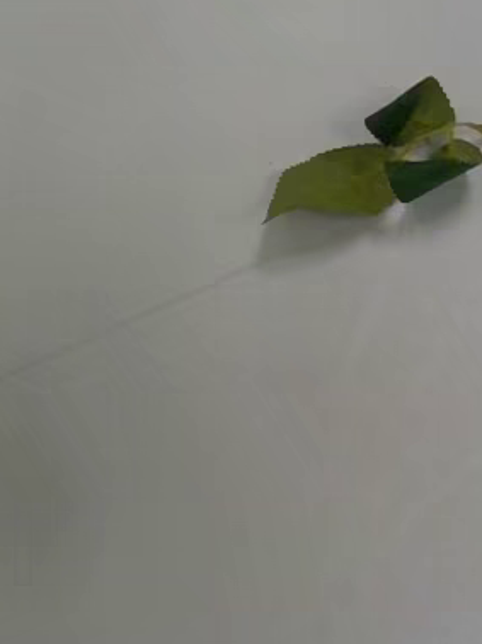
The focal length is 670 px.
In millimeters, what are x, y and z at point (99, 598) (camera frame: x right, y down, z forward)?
(-54, 107, 245)

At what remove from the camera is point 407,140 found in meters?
0.305

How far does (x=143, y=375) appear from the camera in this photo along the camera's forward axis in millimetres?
282

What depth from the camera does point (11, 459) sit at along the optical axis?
0.269 metres

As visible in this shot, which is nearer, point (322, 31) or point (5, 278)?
point (5, 278)

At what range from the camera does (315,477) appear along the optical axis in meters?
0.262

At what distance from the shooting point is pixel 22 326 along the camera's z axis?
0.293 metres

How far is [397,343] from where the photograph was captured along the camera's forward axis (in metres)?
0.284

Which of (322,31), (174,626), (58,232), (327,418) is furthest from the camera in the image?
(322,31)

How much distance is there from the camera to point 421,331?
0.937 ft

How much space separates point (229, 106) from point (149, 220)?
72 mm

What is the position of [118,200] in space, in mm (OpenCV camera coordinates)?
(-58, -57, 318)

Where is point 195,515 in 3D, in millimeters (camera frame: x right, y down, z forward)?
(-18, 76, 257)

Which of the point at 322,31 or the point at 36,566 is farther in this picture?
the point at 322,31

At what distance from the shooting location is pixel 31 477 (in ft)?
0.870

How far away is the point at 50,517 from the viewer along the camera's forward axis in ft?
0.848

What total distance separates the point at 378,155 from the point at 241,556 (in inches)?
7.21

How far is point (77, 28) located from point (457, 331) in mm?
249

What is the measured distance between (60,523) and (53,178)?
0.544 feet

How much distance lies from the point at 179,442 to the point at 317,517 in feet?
0.204

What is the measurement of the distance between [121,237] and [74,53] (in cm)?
11.6

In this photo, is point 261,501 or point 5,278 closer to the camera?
point 261,501

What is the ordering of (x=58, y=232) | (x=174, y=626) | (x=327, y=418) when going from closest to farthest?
(x=174, y=626)
(x=327, y=418)
(x=58, y=232)
